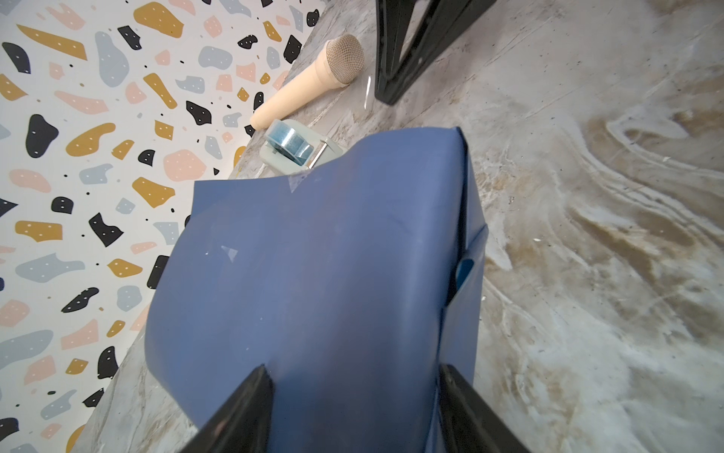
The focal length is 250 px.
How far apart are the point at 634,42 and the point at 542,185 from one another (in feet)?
0.321

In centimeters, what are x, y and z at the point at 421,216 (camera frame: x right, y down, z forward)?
(2.2, -0.7, 8.6)

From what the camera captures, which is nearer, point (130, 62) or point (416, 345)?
point (416, 345)

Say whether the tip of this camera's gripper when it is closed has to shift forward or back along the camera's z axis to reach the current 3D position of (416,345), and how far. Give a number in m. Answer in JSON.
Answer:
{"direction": "back", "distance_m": 0.021}

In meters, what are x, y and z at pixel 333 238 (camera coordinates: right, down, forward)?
(-0.010, 0.000, 0.105)

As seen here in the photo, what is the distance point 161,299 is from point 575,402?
24.6cm

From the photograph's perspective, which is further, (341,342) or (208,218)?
(208,218)

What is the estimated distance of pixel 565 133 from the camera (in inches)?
5.90

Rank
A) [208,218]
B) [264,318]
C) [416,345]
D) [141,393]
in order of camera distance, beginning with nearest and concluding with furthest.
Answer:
[416,345] → [264,318] → [208,218] → [141,393]

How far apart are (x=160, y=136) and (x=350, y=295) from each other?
0.496m

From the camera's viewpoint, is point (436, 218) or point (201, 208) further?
point (201, 208)

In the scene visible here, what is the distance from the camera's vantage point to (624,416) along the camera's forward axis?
0.094 meters

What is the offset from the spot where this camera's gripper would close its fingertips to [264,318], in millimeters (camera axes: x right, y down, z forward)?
(-41, -17, 22)

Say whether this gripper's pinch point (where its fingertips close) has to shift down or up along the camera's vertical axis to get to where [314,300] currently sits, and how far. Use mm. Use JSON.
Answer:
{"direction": "up", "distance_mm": 29}

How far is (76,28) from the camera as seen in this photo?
13.57 inches

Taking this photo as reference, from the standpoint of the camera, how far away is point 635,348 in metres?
0.100

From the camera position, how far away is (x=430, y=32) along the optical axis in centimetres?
13.8

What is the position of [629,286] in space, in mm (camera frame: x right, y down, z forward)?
(117, 19, 108)

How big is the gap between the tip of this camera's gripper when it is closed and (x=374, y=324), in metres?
0.030

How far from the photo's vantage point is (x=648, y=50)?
14.3 centimetres

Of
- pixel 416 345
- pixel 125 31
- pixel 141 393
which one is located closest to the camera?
pixel 416 345

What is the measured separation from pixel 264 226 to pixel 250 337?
0.060 meters

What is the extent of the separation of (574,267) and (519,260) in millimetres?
23

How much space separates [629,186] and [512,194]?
0.159 ft

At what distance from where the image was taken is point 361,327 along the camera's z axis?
82 mm

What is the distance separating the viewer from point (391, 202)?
93mm

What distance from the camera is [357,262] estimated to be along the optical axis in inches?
3.61
